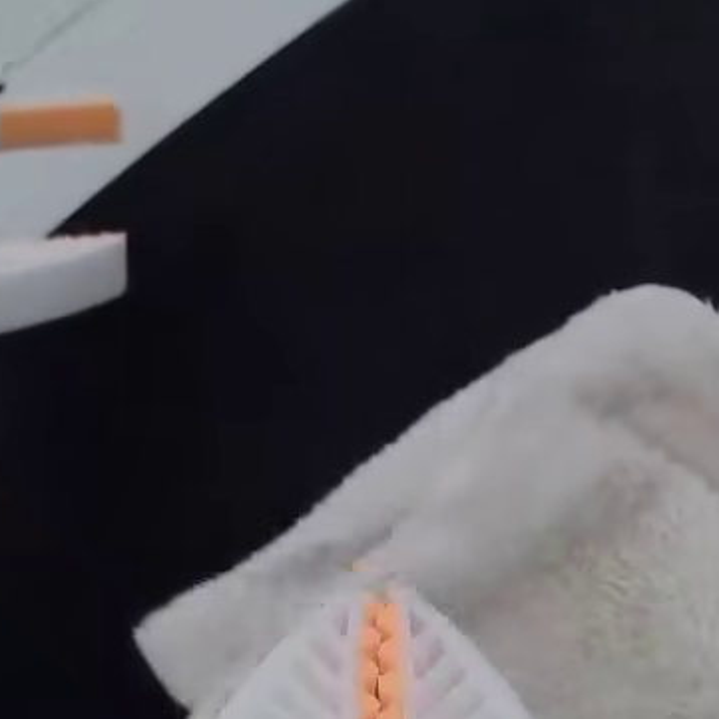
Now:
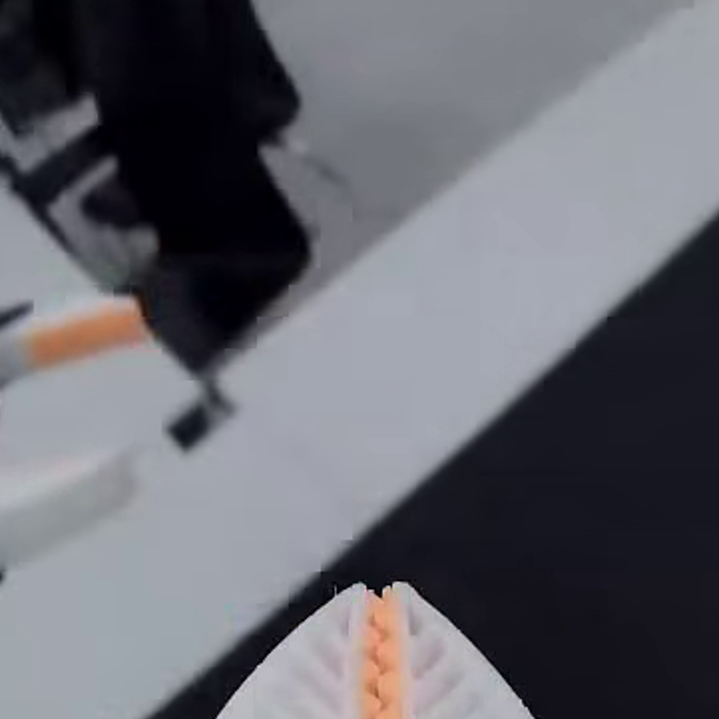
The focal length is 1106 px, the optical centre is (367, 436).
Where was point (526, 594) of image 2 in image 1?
[643, 1]
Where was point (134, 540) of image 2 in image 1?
[117, 42]
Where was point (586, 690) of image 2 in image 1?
out of view
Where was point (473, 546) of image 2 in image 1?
out of view
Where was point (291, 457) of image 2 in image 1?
out of view
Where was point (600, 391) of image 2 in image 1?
out of view
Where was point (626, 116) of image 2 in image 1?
out of view
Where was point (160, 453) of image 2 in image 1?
out of view
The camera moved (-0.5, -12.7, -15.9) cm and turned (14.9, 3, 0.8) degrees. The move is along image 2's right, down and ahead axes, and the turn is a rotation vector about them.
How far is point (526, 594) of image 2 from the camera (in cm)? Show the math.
Same point in image 1: (643, 1)
Lens distortion: too large to triangulate
Depth by eye: about 50.2 cm
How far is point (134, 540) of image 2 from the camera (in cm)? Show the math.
Same point in image 1: (117, 42)
Lens distortion: too large to triangulate
Depth by eye: about 69.2 cm
